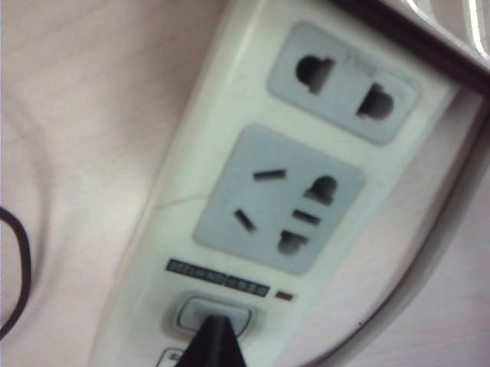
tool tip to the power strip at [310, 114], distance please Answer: The power strip at [310, 114] is 6.1 centimeters away.
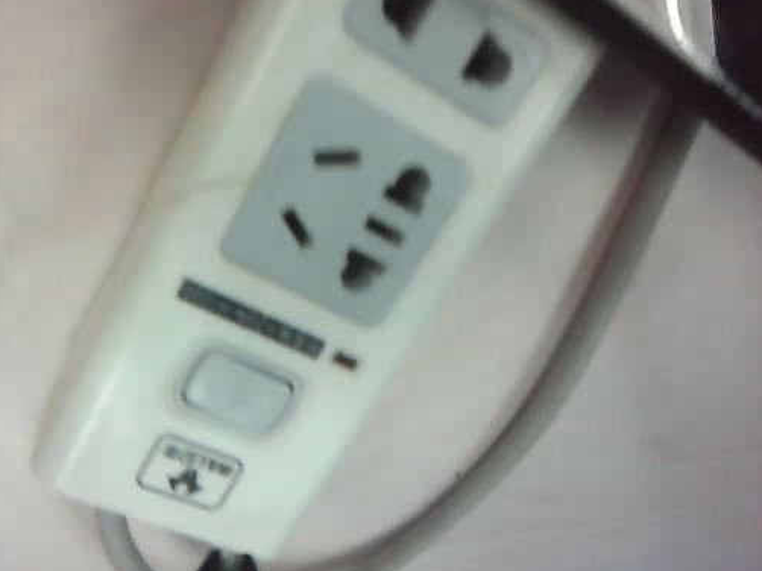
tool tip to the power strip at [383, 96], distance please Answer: The power strip at [383, 96] is 7.6 centimeters away.
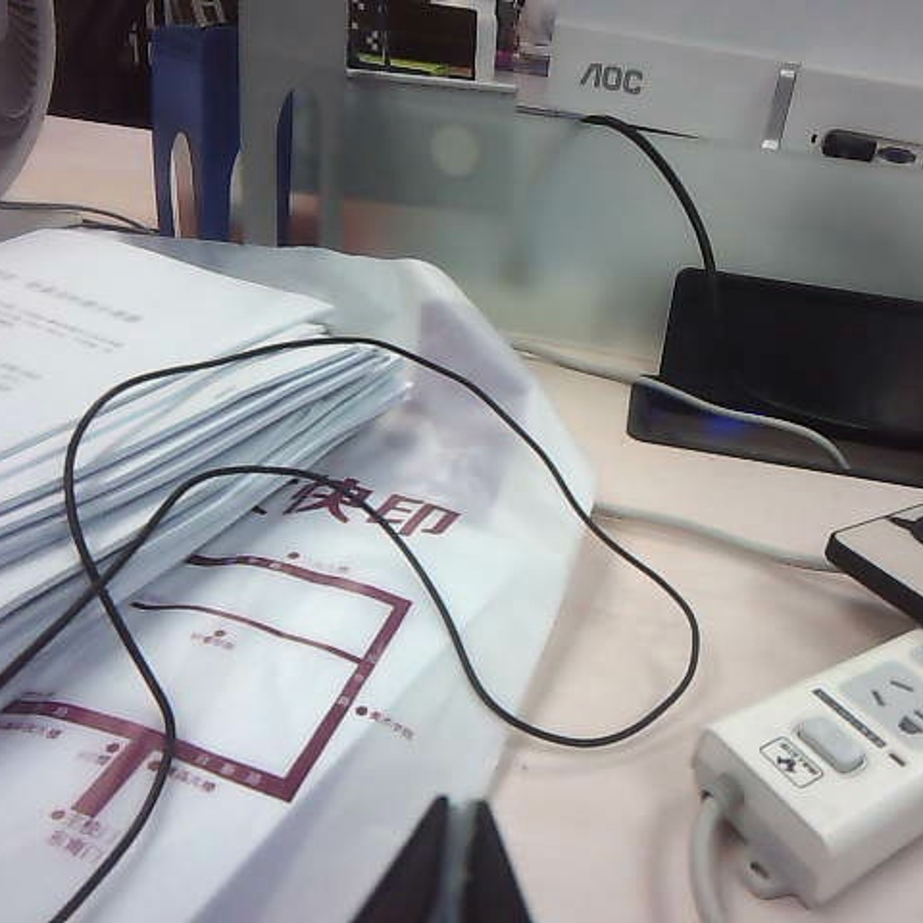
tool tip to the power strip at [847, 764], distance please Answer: The power strip at [847, 764] is 22.3 centimeters away.
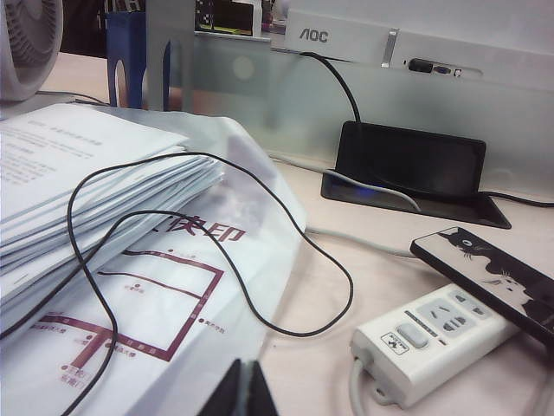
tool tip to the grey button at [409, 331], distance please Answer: The grey button at [409, 331] is 22.8 centimeters away.
